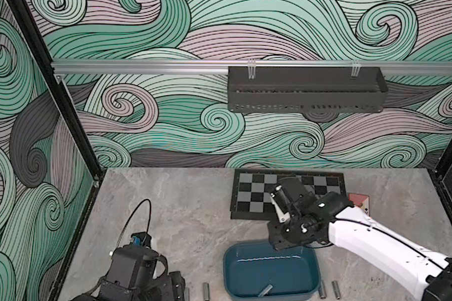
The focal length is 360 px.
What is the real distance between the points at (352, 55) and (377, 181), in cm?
43.1
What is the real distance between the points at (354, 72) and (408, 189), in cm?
45.5
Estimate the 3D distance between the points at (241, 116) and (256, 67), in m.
0.20
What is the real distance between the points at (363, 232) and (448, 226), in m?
0.67
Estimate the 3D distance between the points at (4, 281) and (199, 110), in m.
0.67
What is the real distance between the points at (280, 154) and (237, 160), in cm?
14.6
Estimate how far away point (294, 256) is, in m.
1.00
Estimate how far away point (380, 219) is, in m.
1.12
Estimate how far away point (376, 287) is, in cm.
96.2
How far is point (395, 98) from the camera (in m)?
1.06
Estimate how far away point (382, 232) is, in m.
0.56
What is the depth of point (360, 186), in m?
1.19
